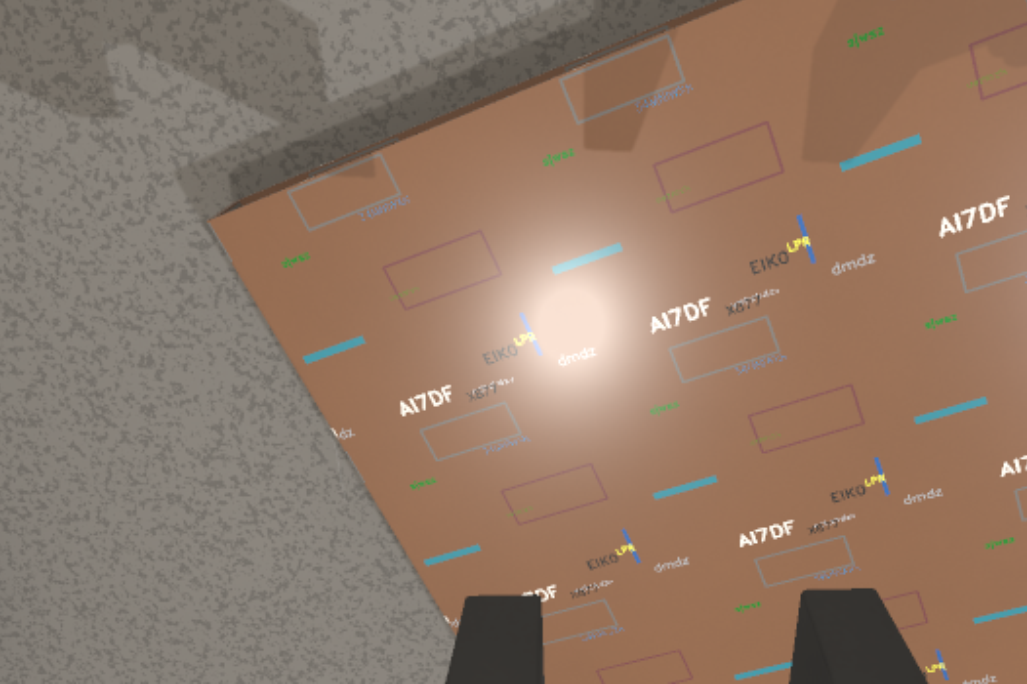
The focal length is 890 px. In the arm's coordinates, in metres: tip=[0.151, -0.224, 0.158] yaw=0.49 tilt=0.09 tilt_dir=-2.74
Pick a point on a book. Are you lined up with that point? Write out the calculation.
Book: pixel (729, 342)
Going straight down, the gripper lands at: (658, 327)
Offset right in the picture ≈ 0.012 m
Offset up in the picture ≈ -0.003 m
Picture right, in the arm's axes = (cos(yaw), sin(yaw)) = (cos(0.49), sin(0.49)) = (0.882, 0.471)
Picture up, in the arm's axes = (-sin(yaw), cos(yaw)) = (-0.471, 0.882)
Move = offset right × picture right + offset up × picture up = 0.012 × (0.882, 0.471) + (-0.003) × (-0.471, 0.882) = (0.012, 0.003) m
Goal = tip + move = (0.151, -0.224) + (0.012, 0.003) = (0.163, -0.221) m
Length of the move = √(0.012² + 0.003²) = 0.012 m
Lined up (within 0.02 m)? 0.012 < 0.02, so yes
